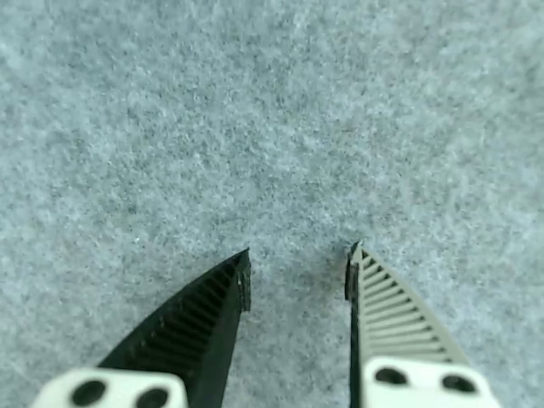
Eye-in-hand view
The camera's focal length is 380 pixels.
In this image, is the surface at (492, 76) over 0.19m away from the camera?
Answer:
No.
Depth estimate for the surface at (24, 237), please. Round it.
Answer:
That's 13cm.
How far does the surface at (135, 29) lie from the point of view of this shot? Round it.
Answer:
Somewhere near 12cm.
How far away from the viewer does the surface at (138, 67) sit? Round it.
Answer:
Its depth is about 12cm.
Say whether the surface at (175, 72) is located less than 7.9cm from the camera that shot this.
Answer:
No.
